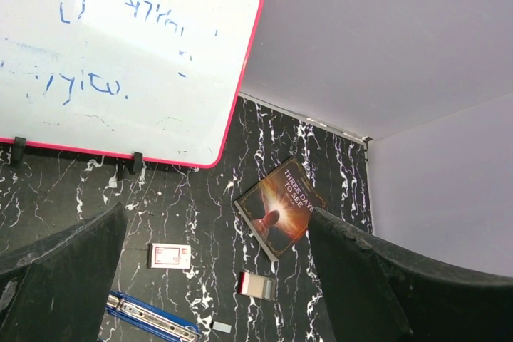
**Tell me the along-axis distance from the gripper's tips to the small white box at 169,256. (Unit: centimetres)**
The small white box at 169,256 is 14 cm ahead.

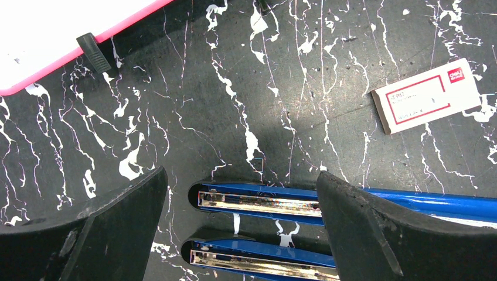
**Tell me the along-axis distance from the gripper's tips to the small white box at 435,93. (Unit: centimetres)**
The small white box at 435,93 is 7 cm ahead.

